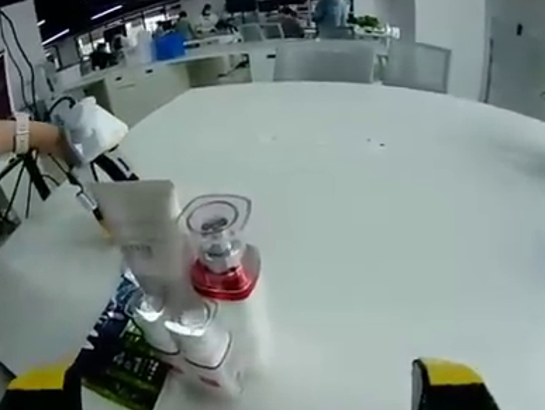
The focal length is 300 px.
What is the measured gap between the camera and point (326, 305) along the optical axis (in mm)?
287

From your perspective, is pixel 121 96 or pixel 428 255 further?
pixel 121 96

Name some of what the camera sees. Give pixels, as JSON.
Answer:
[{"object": "red-collared clear-capped bottle", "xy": [221, 248]}]

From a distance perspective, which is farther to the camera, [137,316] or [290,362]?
[290,362]

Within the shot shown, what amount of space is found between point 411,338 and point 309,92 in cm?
87.4

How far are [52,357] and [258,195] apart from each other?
367 mm

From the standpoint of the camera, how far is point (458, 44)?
1912mm

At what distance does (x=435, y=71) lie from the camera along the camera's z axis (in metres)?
1.55

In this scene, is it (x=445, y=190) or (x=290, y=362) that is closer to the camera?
(x=290, y=362)

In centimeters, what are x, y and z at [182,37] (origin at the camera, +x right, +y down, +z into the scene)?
(-86.6, -173.4, 258.3)

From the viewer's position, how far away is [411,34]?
2.07 meters

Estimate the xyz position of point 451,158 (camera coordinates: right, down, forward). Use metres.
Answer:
(0.372, -0.104, 0.533)

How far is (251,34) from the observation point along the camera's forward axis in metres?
3.19

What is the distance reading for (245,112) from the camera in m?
0.81

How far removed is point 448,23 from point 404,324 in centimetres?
266.4

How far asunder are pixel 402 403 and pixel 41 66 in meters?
4.45

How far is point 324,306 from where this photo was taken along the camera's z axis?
286mm

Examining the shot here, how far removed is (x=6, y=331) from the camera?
25.3 centimetres
